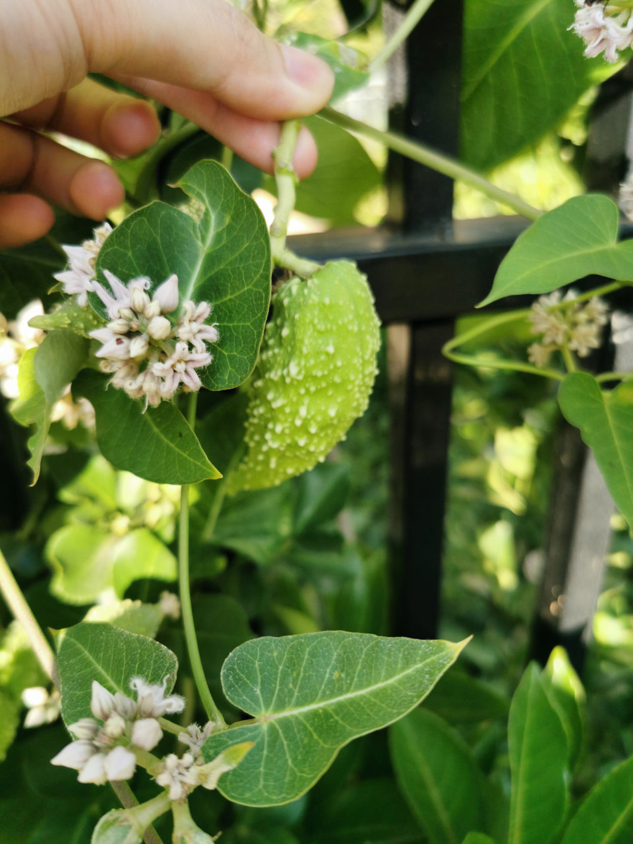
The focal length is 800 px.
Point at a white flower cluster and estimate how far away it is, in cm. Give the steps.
Pixel: (153, 339)
Edge pixels: (105, 270), (193, 390)
Size in pixels = sqrt((193 - 105)^2 + (390 - 270)^2) = 149 px
Real size ≈ 3.6 cm
Distance from the camera = focal length * real size / size in pixels = 800 * 3.6 / 149 = 19.3 cm
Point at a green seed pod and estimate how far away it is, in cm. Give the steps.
Pixel: (309, 376)
Edge pixels: (265, 487), (353, 264)
Size in pixels = sqrt((353 - 265)^2 + (487 - 264)^2) = 240 px
Real size ≈ 6.9 cm
Distance from the camera = focal length * real size / size in pixels = 800 * 6.9 / 240 = 23.0 cm
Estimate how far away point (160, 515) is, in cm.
30.8
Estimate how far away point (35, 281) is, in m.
0.274
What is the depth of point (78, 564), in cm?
29.1
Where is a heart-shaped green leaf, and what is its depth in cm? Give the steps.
Pixel: (317, 703)
Edge pixels: (206, 759), (464, 642)
Size in pixels = sqrt((464 - 206)^2 + (759 - 642)^2) = 283 px
Real size ≈ 6.8 cm
Distance from the camera = focal length * real size / size in pixels = 800 * 6.8 / 283 = 19.2 cm
